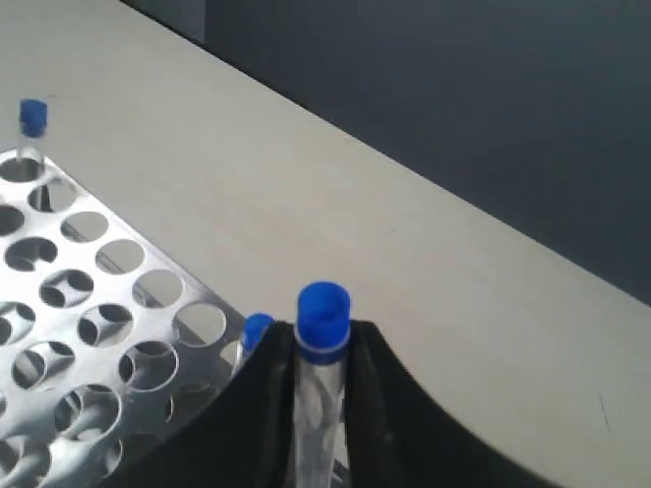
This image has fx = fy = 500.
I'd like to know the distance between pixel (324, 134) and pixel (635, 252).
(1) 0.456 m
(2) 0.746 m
1
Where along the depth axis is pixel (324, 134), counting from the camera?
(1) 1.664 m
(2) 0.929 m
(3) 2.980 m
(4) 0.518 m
4
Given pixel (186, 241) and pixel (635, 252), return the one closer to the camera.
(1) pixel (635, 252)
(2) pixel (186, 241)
2
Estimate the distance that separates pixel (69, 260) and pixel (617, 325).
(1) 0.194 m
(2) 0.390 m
2
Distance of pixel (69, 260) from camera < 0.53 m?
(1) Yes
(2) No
1
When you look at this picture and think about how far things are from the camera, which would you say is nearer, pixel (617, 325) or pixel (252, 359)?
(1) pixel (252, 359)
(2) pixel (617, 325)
1
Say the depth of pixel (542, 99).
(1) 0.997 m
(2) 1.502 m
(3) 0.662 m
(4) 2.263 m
3
